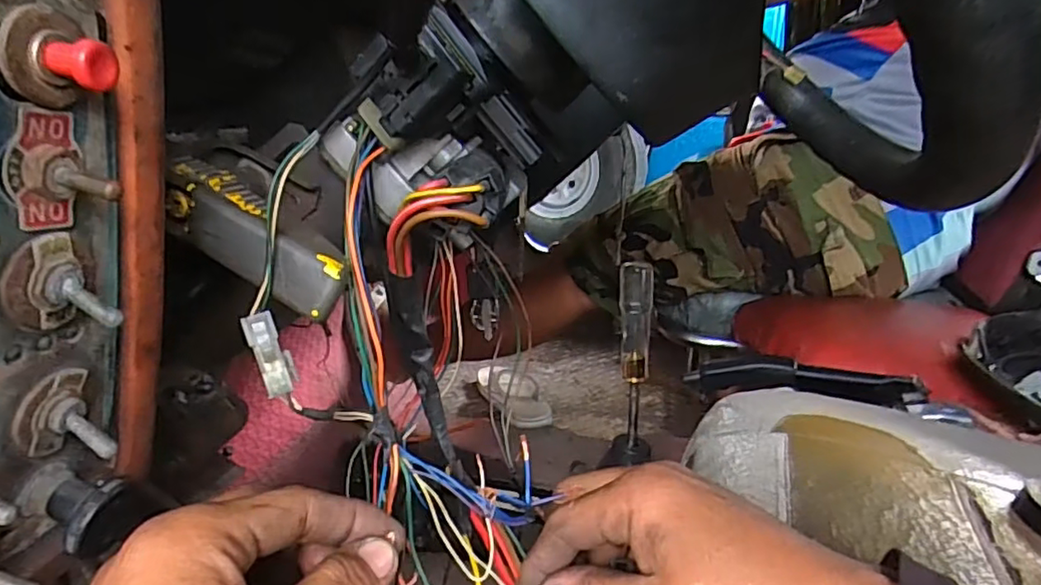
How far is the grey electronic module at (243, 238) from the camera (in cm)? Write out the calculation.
Opposite edges: (167, 177), (341, 294)
True size ~ 9.2 cm
Size in pixels = sqrt((341 - 167)**2 + (294 - 177)**2) = 210 px
Focal length ~ 610 px
Distance = focal length * true size / size in pixels = 610 * 9.2 / 210 = 26.7 cm
